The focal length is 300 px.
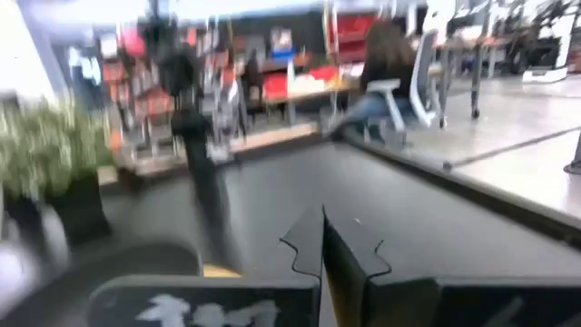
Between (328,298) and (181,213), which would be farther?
(181,213)

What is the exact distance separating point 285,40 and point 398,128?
7.363ft

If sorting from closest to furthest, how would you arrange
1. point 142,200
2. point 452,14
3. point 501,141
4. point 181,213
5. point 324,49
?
point 181,213 < point 142,200 < point 501,141 < point 452,14 < point 324,49

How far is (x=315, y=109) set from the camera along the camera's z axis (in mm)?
3226

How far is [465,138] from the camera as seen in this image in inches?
109.52

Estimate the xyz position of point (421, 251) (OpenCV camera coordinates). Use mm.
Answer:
(150, 100, 339)

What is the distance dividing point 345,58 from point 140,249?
156.47 inches

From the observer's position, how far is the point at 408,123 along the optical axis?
6.561ft

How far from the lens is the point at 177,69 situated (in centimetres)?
46.0

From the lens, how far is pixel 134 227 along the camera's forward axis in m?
0.46

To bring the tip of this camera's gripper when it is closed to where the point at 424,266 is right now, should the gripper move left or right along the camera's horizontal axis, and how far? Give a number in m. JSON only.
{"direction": "right", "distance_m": 0.133}

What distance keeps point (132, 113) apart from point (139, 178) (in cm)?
160.4

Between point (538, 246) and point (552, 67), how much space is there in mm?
5203

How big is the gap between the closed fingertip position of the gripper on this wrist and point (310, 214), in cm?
1.4

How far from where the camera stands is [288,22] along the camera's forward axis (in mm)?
3613

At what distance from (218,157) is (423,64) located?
5.835 feet

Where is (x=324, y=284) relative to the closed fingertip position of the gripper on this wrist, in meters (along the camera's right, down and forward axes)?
(0.024, 0.109, 0.202)

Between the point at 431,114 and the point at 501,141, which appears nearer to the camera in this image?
the point at 431,114

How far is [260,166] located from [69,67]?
4.33 meters

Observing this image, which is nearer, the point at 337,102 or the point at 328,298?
the point at 328,298

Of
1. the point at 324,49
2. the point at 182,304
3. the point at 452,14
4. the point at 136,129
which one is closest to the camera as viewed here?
the point at 182,304

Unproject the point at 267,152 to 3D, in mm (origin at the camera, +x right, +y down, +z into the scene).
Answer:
(-58, -30, 710)

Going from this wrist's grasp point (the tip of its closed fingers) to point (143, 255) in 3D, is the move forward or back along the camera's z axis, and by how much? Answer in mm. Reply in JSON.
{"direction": "forward", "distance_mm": 171}

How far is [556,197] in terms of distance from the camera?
1.75m

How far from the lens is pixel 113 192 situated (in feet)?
1.99

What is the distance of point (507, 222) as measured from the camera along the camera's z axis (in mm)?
366

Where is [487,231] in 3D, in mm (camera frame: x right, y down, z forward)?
(239, 81, 357)
